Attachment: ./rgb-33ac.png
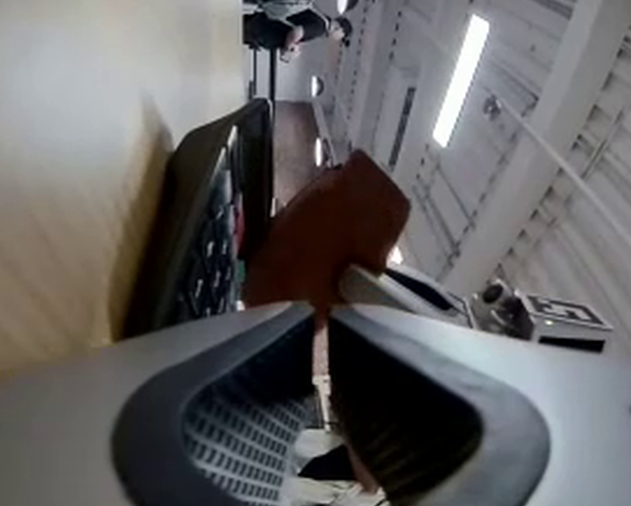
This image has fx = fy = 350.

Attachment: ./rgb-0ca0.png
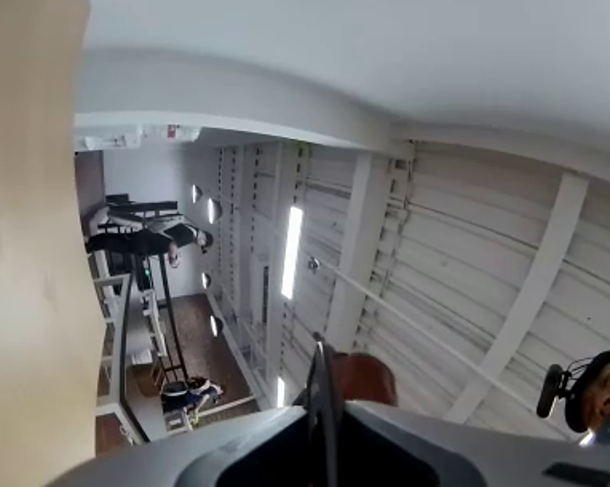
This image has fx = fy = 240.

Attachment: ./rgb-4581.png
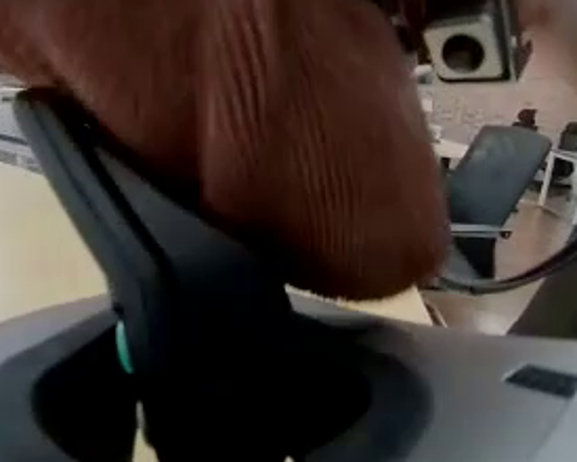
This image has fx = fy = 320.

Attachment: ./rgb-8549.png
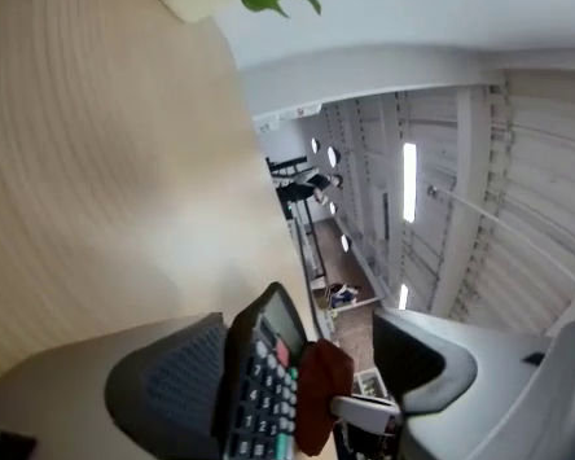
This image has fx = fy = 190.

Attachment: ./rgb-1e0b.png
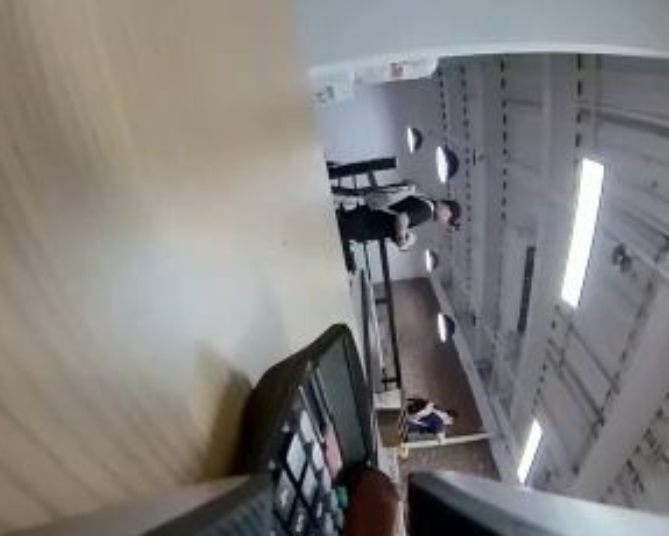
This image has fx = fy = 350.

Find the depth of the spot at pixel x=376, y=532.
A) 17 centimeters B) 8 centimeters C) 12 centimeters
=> A) 17 centimeters
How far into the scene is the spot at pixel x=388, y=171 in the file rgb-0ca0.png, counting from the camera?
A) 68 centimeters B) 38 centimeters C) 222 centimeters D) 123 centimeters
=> C) 222 centimeters
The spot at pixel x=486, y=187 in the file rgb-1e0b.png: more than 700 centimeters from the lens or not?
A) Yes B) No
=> B) No
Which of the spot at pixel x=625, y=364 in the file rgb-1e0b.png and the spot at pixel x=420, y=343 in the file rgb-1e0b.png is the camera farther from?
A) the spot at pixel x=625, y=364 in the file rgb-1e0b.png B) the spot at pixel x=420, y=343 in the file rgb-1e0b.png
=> B) the spot at pixel x=420, y=343 in the file rgb-1e0b.png
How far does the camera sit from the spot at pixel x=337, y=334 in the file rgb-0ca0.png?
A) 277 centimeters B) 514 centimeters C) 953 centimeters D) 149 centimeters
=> A) 277 centimeters
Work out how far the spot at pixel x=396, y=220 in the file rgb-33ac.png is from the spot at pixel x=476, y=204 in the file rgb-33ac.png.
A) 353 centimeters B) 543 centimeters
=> A) 353 centimeters
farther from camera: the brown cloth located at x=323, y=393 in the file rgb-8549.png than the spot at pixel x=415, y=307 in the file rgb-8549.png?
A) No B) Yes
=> A) No
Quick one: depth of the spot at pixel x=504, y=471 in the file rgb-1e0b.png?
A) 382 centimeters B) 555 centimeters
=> A) 382 centimeters
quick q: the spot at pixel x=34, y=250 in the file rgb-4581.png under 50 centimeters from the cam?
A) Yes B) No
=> A) Yes
